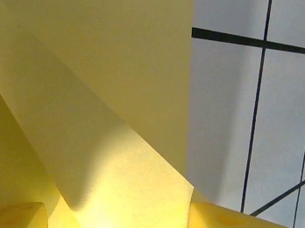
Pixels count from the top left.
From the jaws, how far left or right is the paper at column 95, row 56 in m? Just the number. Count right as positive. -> -0.006
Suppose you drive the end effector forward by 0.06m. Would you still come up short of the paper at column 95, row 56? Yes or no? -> No
